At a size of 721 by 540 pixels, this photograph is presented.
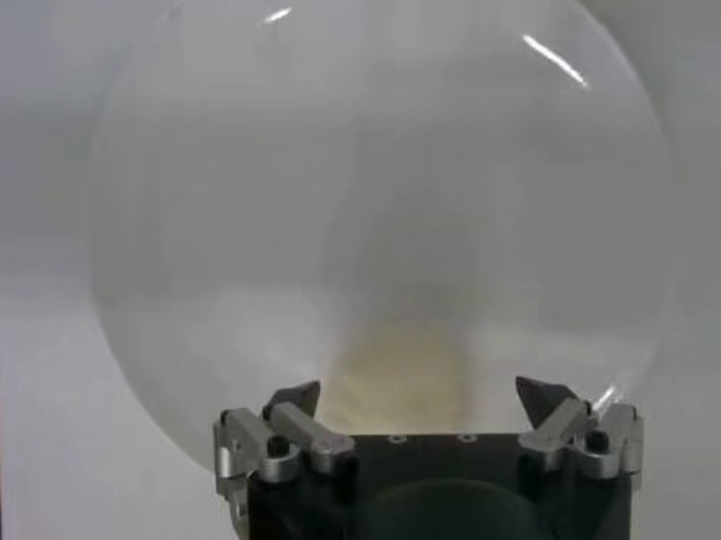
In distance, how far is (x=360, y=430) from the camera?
28.1 centimetres

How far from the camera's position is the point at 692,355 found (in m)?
0.279

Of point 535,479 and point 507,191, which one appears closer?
point 535,479

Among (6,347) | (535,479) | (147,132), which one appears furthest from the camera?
(6,347)

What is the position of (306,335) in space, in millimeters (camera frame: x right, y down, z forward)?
(-30, 37, 279)

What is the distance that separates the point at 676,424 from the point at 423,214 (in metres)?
0.204

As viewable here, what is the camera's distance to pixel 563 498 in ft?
0.429

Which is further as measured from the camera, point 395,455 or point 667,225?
point 667,225

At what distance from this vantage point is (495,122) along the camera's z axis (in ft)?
0.876

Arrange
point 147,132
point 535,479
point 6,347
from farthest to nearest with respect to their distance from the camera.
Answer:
point 6,347 > point 147,132 > point 535,479

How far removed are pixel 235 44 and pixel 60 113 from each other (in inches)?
4.19

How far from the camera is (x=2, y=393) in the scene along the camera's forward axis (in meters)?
0.285

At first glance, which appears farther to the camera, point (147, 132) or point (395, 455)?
point (147, 132)

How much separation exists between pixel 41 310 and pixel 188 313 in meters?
0.085

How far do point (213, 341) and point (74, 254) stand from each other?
92mm

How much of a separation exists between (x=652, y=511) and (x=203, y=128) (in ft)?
1.145

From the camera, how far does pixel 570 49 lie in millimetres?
253

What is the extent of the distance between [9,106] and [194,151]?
0.350 feet

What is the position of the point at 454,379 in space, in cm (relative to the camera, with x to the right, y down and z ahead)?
(5.5, 6.4, 27.9)

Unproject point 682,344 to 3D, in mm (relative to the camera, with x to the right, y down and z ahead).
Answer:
(196, 45, 278)

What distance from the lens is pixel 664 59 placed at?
270 millimetres

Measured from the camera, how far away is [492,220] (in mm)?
272

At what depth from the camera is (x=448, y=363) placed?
278 millimetres
